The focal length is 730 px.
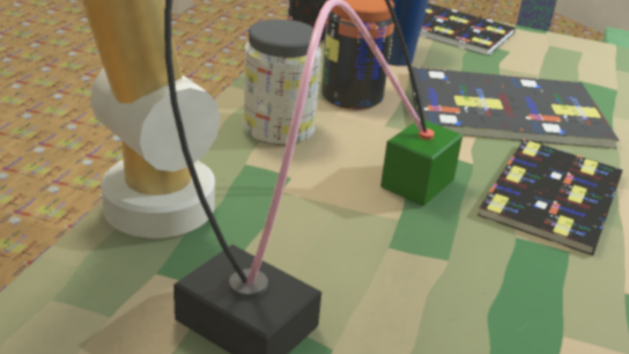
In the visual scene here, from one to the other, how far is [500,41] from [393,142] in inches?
19.31

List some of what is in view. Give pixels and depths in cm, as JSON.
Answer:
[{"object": "book", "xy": [464, 30], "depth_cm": 115.8}, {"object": "cup", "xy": [407, 12], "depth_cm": 99.0}]

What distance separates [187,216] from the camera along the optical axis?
665mm

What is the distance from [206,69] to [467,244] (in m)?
2.214

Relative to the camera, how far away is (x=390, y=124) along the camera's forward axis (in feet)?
2.918

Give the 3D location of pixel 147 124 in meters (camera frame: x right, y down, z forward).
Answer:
(-0.134, -0.042, 0.601)

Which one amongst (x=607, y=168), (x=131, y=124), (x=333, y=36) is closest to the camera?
(x=131, y=124)

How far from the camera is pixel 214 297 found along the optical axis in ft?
1.803

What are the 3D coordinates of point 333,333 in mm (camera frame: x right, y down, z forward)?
(15, 124, 581)

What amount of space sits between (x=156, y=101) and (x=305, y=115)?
9.55 inches

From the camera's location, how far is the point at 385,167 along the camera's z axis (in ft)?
2.459

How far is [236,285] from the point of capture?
21.87 inches

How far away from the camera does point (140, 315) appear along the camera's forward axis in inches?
23.09

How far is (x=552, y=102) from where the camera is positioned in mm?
951

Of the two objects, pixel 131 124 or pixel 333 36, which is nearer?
pixel 131 124

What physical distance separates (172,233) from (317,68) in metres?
0.249

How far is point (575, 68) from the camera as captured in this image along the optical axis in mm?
1090
